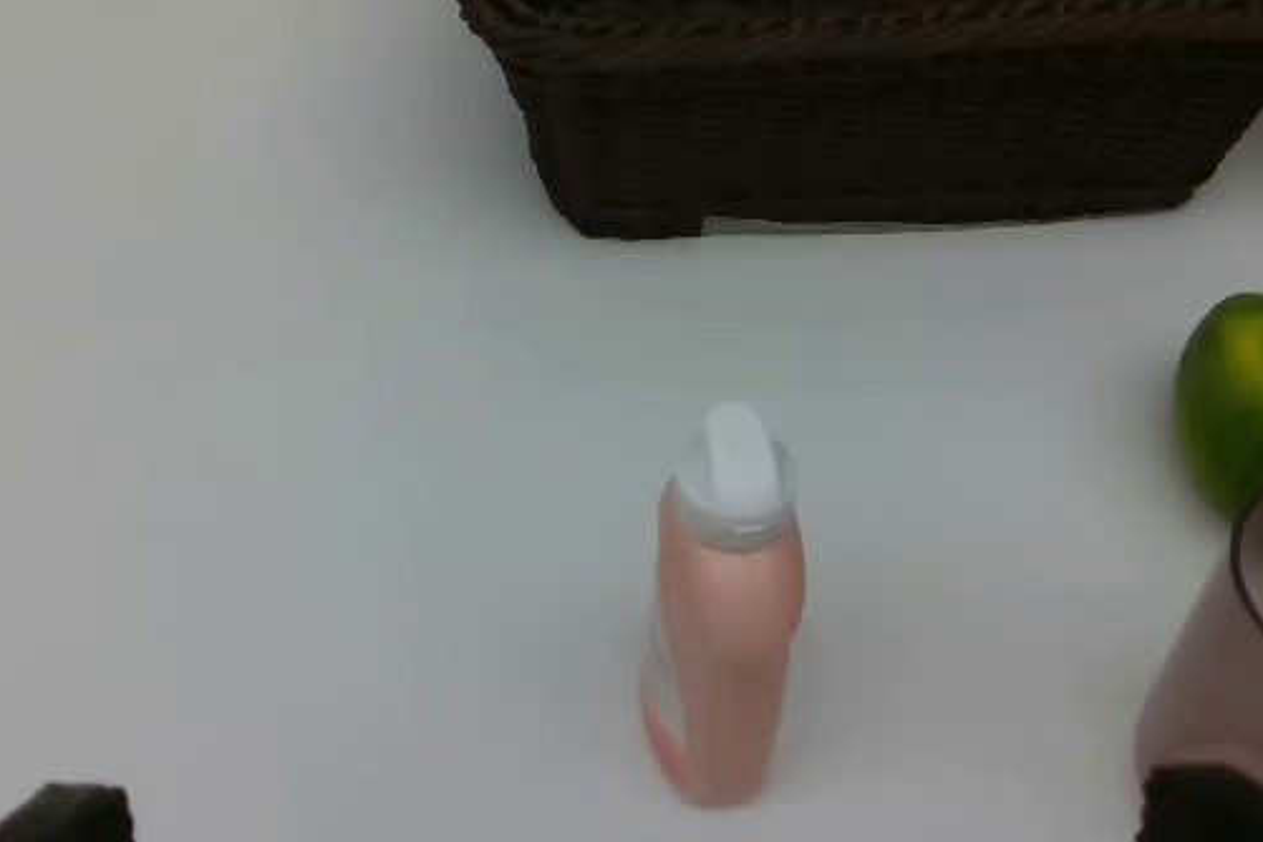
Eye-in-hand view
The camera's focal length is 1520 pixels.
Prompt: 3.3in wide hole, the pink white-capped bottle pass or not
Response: Yes

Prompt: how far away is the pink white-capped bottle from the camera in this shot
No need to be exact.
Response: Approximately 14in

